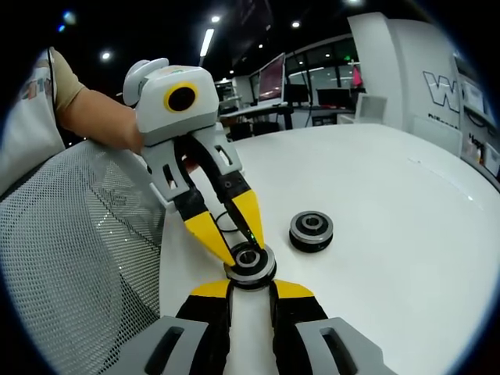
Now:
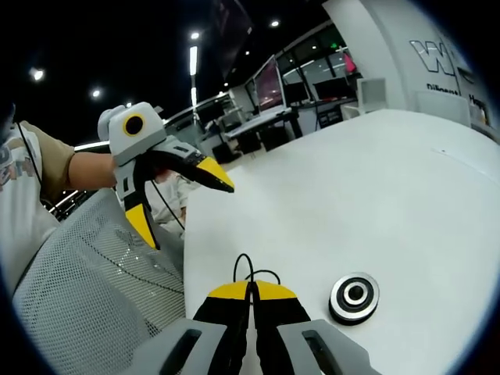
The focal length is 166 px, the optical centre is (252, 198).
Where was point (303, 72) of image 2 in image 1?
[310, 76]
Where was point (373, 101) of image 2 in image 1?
[369, 116]
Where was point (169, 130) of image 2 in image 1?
hidden
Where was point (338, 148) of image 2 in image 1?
[321, 141]
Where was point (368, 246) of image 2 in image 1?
[328, 203]
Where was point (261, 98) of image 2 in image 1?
[262, 91]
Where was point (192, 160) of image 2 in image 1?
moved
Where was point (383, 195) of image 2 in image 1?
[349, 176]
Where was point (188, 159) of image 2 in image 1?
moved
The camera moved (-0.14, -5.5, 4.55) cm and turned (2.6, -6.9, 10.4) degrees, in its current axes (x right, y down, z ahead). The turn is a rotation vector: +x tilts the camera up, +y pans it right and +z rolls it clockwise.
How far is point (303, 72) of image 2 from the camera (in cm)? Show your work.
Same point in image 1: (310, 76)
Lens distortion: too large to triangulate
Depth by eye: about 284.8 cm
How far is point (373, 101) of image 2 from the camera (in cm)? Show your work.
Same point in image 1: (369, 116)
Lens distortion: too large to triangulate
Depth by eye: about 111.8 cm
